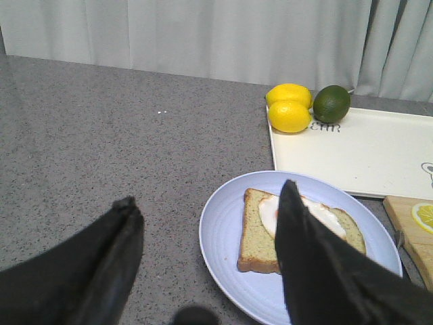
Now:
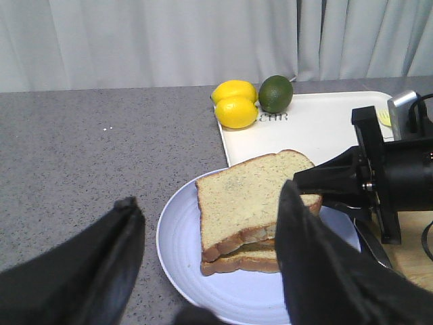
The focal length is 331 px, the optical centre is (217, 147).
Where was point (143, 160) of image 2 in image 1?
[192, 148]
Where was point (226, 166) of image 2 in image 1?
[272, 168]
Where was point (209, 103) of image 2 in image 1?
[261, 102]
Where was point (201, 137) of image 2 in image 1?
[250, 135]
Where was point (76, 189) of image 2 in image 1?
[127, 165]
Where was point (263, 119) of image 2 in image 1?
[314, 127]
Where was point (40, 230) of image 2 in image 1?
[92, 197]
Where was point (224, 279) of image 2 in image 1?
[258, 279]
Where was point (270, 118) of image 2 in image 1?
[321, 127]
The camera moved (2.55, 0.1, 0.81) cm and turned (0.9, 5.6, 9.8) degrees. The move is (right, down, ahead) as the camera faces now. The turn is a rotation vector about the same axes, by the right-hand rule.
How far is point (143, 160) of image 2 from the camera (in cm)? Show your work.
Same point in image 1: (192, 148)
Lens distortion: small
With the camera's turn undone = (192, 148) rotated by (-0.9, -5.6, -9.8) degrees = (160, 160)
Disparity in x = 160 - 143 = 17 px
Pixels from centre = 160 - 217 = -57 px
Depth = (focal length * move right - pixels from centre * move ahead) / disparity = (331 * 2.55 - (-57) * 0.81) / 17 = (844.05 - (-46.17)) / 17 = 890.22 / 17 = 52.4 cm
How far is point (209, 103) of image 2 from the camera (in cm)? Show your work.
Same point in image 1: (261, 102)
Lens distortion: small
With the camera's turn undone = (261, 102) rotated by (-0.9, -5.6, -9.8) degrees = (221, 104)
Disparity in x = 221 - 209 = 12 px
Pixels from centre = 221 - 217 = 4 px
Depth = (focal length * move right - pixels from centre * move ahead) / disparity = (331 * 2.55 - 4 * 0.81) / 12 = (844.05 - 3.24) / 12 = 840.81 / 12 = 70.1 cm
